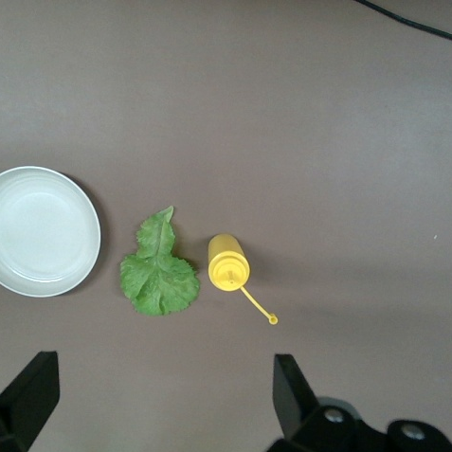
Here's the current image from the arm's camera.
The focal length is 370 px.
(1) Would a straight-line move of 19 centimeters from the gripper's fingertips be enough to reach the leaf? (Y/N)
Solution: N
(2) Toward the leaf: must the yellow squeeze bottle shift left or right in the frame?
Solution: left
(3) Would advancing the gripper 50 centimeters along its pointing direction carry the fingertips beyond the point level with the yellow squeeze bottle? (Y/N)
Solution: Y
